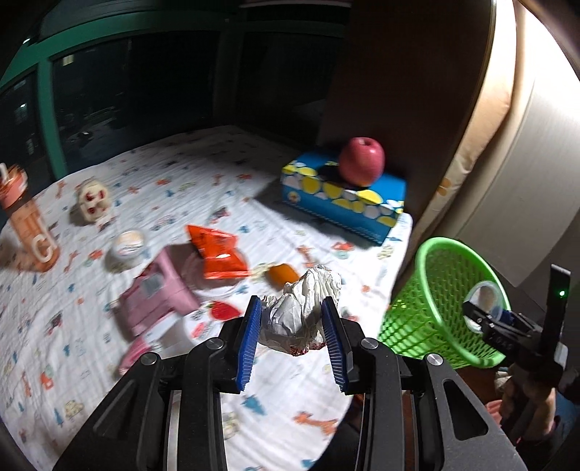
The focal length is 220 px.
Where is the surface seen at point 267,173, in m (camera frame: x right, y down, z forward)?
(-0.053, -0.178, 0.522)

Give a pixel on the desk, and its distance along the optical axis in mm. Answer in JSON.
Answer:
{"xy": [181, 203], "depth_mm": 409}

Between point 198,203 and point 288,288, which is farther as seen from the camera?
point 198,203

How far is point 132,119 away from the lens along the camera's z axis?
0.453 meters

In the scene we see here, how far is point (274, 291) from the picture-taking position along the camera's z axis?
308mm

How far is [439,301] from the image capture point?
0.445 metres

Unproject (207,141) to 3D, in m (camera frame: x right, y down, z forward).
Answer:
(-0.259, -0.332, 0.614)

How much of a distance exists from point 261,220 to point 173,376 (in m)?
0.355

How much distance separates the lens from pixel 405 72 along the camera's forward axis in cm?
29.3

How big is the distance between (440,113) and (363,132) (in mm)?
180

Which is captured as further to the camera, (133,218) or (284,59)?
(284,59)

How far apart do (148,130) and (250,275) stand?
592 mm

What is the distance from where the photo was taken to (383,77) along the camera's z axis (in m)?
0.325

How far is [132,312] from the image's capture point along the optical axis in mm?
202

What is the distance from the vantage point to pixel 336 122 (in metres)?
0.445

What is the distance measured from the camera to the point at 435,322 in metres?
0.236

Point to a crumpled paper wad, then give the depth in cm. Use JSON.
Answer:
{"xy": [303, 304], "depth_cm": 12.0}

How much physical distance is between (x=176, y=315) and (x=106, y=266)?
20.5 centimetres

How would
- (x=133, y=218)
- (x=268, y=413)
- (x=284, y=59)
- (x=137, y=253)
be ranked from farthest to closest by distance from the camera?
(x=284, y=59), (x=133, y=218), (x=137, y=253), (x=268, y=413)
